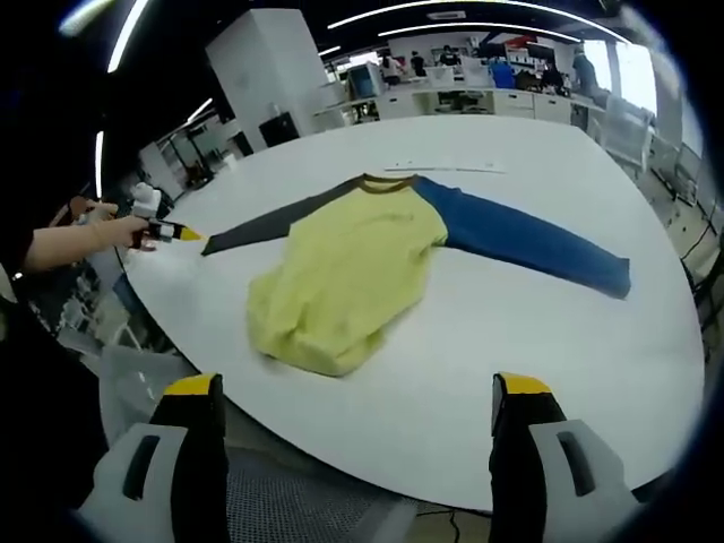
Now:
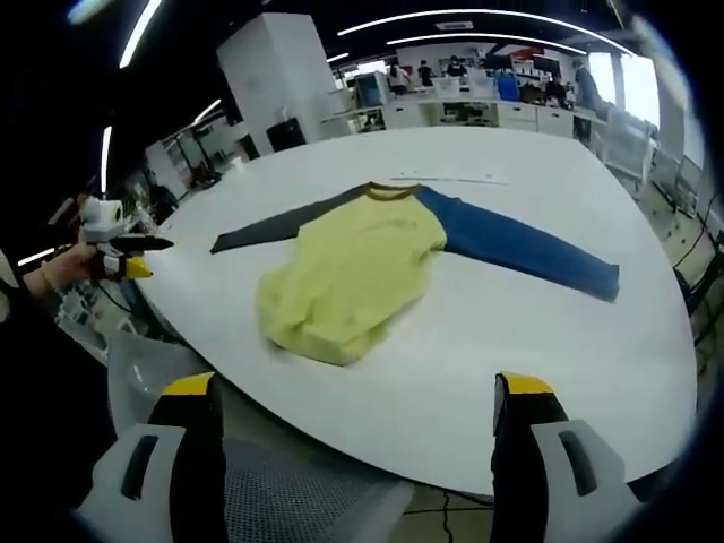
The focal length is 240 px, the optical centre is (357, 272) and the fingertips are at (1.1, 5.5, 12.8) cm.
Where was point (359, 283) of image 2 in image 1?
[353, 285]
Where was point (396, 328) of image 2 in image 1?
[394, 333]
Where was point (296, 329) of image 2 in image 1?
[288, 338]
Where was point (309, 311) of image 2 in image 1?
[301, 318]
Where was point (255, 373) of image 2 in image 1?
[246, 385]
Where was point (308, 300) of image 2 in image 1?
[299, 305]
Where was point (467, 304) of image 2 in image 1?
[471, 305]
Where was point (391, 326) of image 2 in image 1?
[389, 332]
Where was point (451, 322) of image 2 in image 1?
[454, 326]
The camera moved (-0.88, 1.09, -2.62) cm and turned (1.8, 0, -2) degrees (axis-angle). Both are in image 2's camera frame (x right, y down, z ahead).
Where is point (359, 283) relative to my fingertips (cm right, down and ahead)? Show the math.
In image 1: (353, 285)
Lens distortion: small
With the camera's turn undone = (353, 285) rotated by (-1.8, 0, 2) degrees = (352, 292)
Shift in y = 292 - 283 = 9 px, too small to triangulate
Estimated depth ~ 33.9 cm
Right of the camera = (x - centre x) * depth / focal length = (359 - 357) * 33.9 / 240 = 0.3 cm
Down from the camera = (y - centre y) * depth / focal length = (283 - 272) * 33.9 / 240 = 1.6 cm
From the fingertips = (right, down, depth) - fingertips = (0.3, 1.6, 33.9) - (1.1, 5.5, 12.8) = (-0.8, -3.9, 21.1) cm
Between the fingers? no
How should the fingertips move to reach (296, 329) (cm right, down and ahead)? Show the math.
In image 1: (288, 338)
Lens distortion: small
With the camera's turn undone = (288, 338) rotated by (-1.8, 0, 2) degrees = (285, 344)
Shift in y = 344 - 329 = 15 px
Pixels from centre = 344 - 272 = 72 px
Depth = (focal length * move down - pixels from centre * move ahead) / shift = (240 * 1.09 - 72 * (-2.62)) / 15 = (261.6 - (-188.64)) / 15 = 450.24 / 15 = 30.0 cm
Right of the camera ~ -7.9 cm
Down from the camera ~ 7.5 cm
From the fingertips = (right, down, depth) - fingertips = (-7.9, 7.5, 30.0) - (1.1, 5.5, 12.8) = (-9.0, 2.0, 17.2) cm
Between the fingers? no
